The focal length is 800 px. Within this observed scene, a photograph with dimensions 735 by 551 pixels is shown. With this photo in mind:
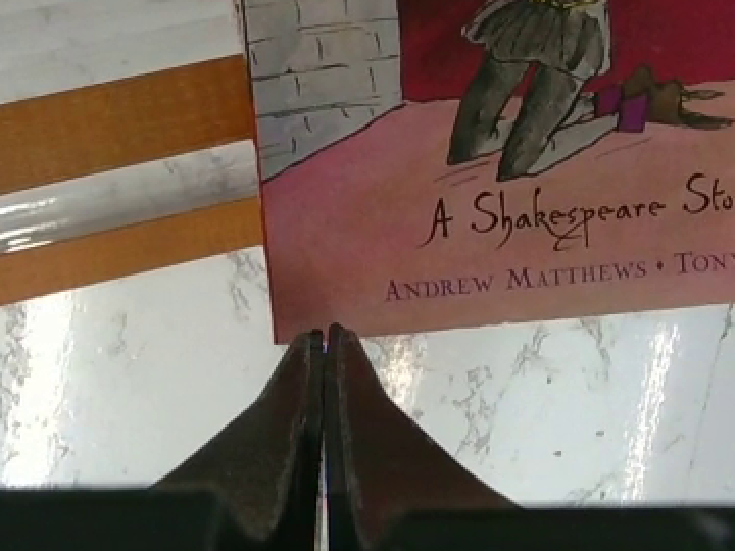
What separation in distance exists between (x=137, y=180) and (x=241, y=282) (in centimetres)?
6.5

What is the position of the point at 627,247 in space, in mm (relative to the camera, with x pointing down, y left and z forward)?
(-5, -50, 157)

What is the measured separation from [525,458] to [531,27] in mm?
276

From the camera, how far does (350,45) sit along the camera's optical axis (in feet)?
0.487

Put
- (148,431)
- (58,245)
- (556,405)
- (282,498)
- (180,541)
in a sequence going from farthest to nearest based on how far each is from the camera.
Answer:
(556,405), (148,431), (58,245), (282,498), (180,541)

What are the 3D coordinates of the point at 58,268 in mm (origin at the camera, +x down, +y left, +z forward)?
(-3, 123, 313)

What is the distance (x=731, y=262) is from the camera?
15.9 cm

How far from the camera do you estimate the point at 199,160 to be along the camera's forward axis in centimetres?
31.8

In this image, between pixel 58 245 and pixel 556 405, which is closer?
pixel 58 245

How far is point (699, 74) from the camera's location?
155 millimetres

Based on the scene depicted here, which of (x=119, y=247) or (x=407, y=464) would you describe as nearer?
(x=407, y=464)

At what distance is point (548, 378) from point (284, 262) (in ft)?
0.861

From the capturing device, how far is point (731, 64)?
15.5cm

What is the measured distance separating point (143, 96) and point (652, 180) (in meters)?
0.112

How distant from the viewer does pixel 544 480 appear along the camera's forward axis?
0.393m

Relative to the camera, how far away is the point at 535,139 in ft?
0.505

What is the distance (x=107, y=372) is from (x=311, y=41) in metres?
0.238

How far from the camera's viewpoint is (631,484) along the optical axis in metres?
0.403

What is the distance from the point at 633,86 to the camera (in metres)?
0.155

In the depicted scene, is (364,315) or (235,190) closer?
(364,315)

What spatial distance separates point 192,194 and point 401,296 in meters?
0.188

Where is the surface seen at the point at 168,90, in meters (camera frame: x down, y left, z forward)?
(-0.043, 0.046, 0.182)

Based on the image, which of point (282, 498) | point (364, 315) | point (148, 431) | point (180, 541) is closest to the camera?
point (180, 541)
